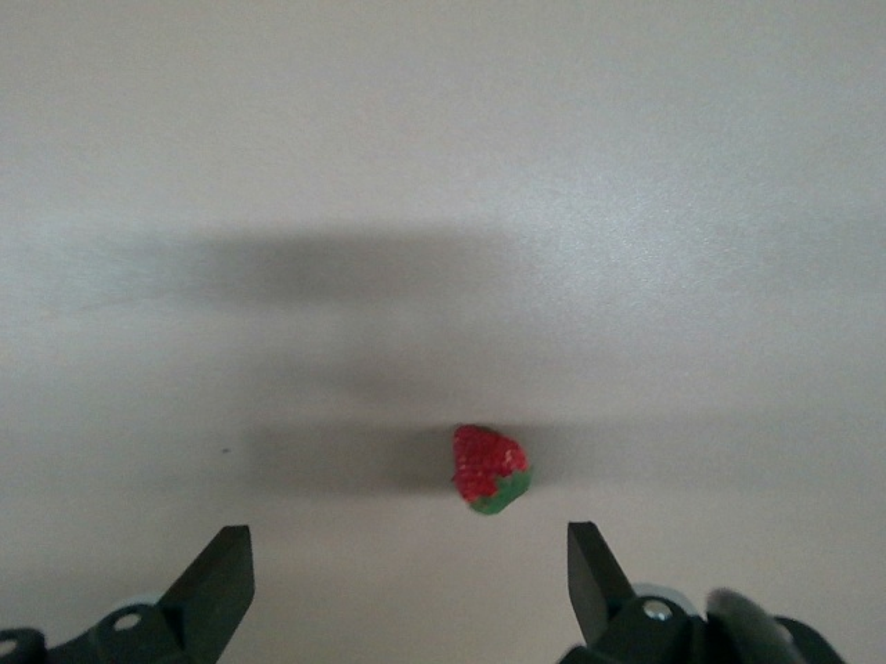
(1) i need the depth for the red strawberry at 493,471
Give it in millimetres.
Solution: 208 mm
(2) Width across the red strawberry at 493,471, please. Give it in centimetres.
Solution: 3.0 cm
